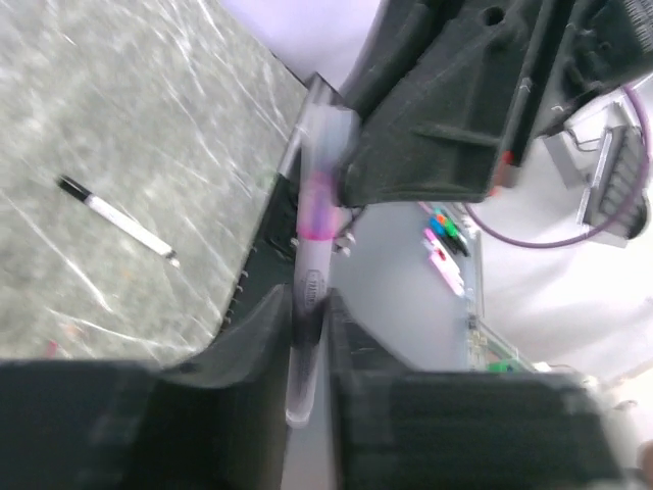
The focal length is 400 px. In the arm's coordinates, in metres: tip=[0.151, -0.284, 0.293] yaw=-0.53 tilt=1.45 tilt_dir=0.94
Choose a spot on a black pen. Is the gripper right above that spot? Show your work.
Black pen: at (66, 184)
Spot straight below the gripper: (97, 393)
Gap right in the image ≈ -0.079 m
Gap up in the image ≈ 0.173 m
Image right, in the arm's axes = (cos(yaw), sin(yaw)) = (cos(-0.53), sin(-0.53)) = (0.863, -0.506)
Image up, in the arm's axes = (-sin(yaw), cos(yaw)) = (0.506, 0.863)
Move = gap right · image right + gap up · image up = -0.079 · (0.863, -0.506) + 0.173 · (0.506, 0.863) = (0.019, 0.189) m
New position = tip + move = (0.151, -0.284) + (0.019, 0.189) = (0.170, -0.095) m
Length of the move = √(0.019² + 0.189²) = 0.190 m
Lined up (within 0.02 m)? 0.190 ≥ 0.02, so no
